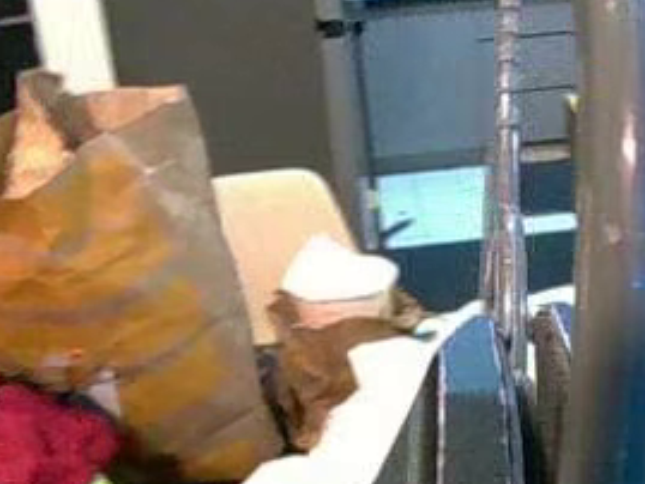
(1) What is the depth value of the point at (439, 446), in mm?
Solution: ~82 mm
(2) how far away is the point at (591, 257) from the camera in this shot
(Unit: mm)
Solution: ~58 mm
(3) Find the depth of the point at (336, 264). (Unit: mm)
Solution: ~834 mm
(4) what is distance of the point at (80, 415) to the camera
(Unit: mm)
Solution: ~646 mm
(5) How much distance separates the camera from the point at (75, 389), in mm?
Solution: ~699 mm
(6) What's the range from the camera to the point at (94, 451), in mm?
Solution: ~622 mm
